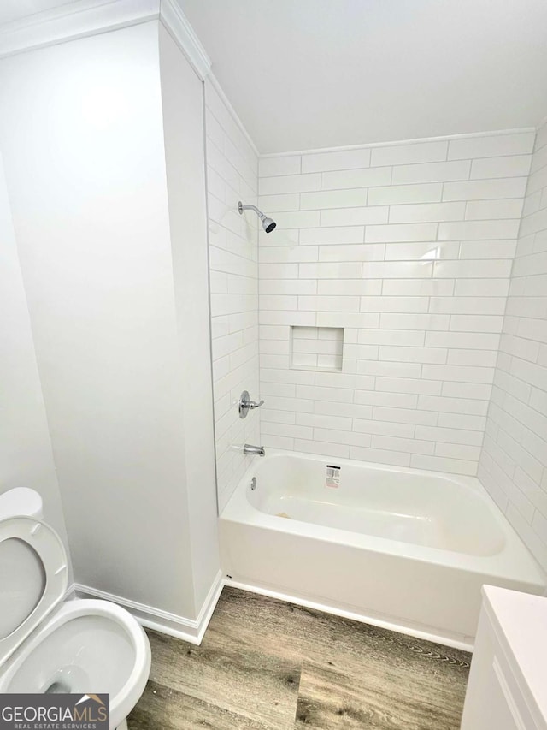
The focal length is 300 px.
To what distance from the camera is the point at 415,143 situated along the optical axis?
1.65 metres

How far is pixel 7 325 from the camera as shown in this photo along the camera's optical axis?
1.17 m

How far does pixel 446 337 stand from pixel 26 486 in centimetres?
229

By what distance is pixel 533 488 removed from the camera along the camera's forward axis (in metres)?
1.37

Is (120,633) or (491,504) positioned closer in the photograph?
(120,633)

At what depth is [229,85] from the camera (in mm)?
1275

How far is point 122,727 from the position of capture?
3.22 ft

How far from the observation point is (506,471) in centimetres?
160

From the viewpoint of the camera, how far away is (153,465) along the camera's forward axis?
48.3 inches

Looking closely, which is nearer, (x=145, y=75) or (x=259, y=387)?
(x=145, y=75)

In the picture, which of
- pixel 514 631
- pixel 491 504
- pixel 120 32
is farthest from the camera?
pixel 491 504

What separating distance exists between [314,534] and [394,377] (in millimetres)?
1068

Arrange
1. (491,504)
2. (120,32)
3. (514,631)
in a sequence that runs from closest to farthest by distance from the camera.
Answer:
(514,631), (120,32), (491,504)

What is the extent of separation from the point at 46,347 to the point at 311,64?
61.0 inches

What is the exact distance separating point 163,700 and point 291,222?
243 cm

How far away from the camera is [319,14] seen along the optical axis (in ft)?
3.12

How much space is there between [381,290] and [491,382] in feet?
2.84

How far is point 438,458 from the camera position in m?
1.97

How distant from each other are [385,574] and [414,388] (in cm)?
106

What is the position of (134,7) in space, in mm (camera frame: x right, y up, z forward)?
(-412, 1060, 879)

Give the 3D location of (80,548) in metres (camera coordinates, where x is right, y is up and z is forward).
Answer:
(-0.94, -0.89, 1.45)

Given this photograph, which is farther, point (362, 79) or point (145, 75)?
point (362, 79)

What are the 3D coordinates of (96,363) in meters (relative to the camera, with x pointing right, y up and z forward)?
(-0.71, 0.01, 1.18)
